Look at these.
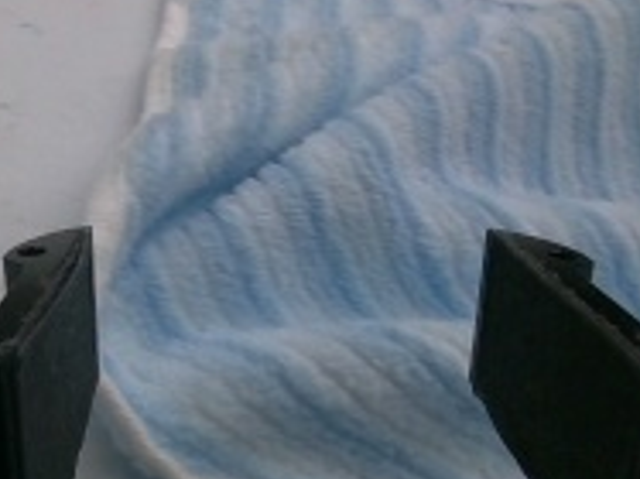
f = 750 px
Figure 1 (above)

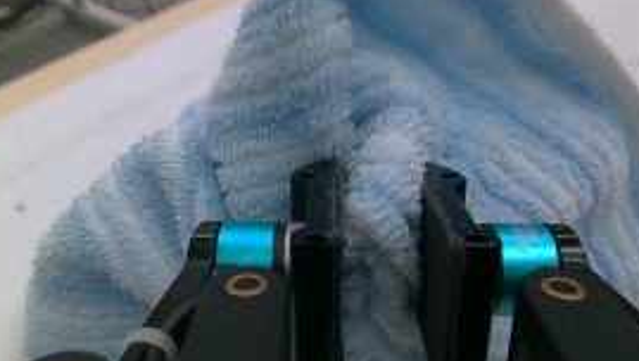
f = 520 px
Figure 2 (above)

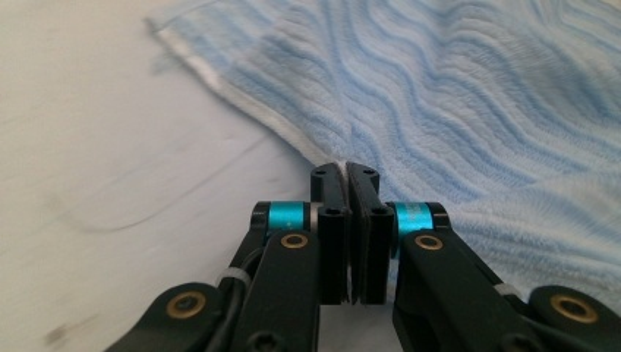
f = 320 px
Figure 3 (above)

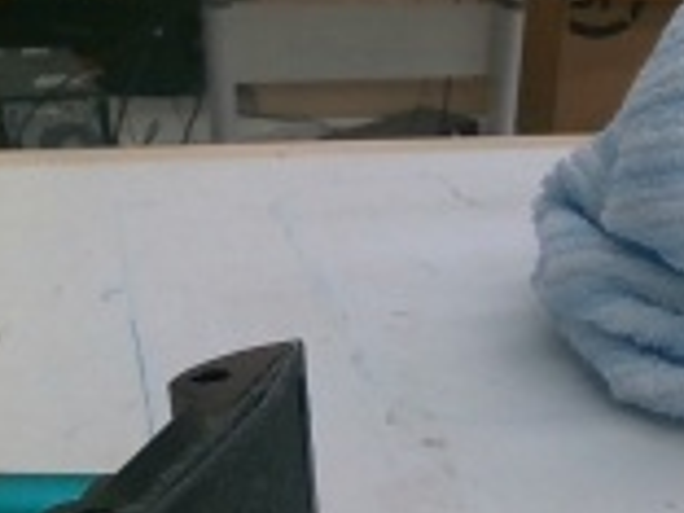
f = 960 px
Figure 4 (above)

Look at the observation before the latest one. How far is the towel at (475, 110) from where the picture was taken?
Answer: 0.138 m.
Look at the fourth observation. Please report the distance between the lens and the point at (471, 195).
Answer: 0.380 m.
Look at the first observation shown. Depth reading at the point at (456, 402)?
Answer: 0.138 m.
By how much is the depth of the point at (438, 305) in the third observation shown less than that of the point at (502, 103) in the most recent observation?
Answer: 2.048 m.
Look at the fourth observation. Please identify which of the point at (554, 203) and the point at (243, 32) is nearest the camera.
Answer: The point at (554, 203).
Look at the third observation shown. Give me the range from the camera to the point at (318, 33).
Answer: 0.161 m.
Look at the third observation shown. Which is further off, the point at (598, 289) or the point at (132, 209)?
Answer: The point at (132, 209).
